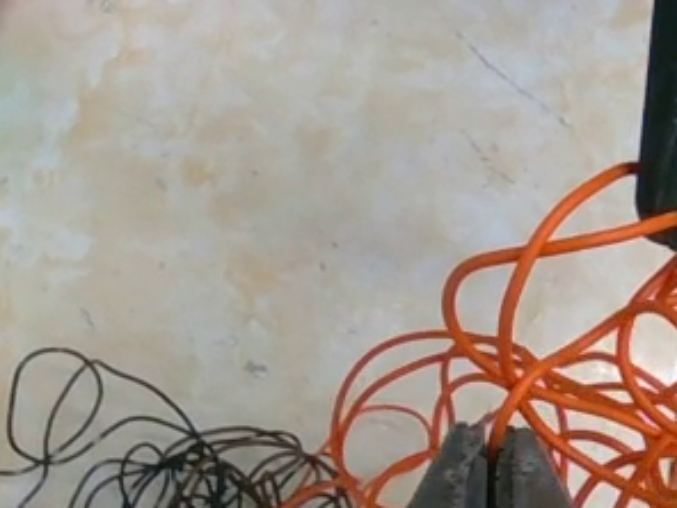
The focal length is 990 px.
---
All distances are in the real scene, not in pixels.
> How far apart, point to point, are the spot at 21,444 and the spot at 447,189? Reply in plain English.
My estimate is 189 millimeters.
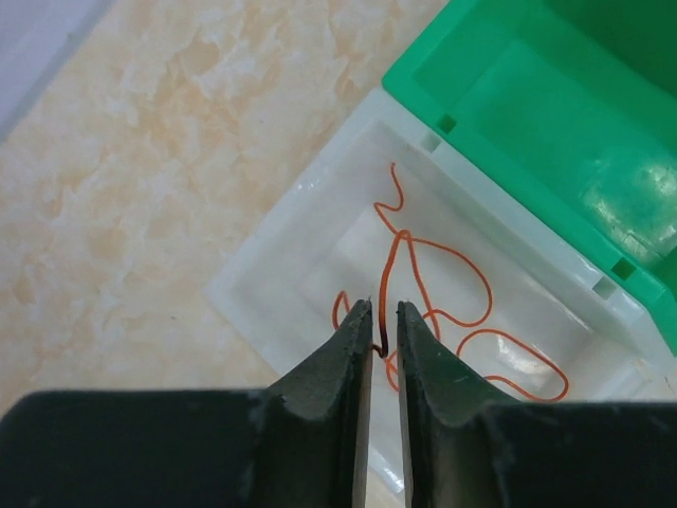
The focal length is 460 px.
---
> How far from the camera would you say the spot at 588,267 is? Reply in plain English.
About 165 millimeters from the camera.
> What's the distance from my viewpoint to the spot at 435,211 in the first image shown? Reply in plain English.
That's 410 millimeters.
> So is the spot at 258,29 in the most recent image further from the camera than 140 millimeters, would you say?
Yes
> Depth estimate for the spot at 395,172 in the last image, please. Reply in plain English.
The camera is 260 millimeters from the spot at 395,172 in the last image.
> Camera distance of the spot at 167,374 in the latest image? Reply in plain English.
Maybe 303 millimeters.
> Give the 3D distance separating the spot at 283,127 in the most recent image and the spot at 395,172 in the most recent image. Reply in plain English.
80 millimeters
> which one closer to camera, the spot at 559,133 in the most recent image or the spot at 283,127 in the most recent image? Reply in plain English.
Going with the spot at 559,133 in the most recent image.
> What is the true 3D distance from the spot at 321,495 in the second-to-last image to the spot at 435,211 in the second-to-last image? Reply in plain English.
Somewhere around 126 millimeters.
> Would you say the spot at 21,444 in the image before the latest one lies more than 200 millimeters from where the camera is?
Yes
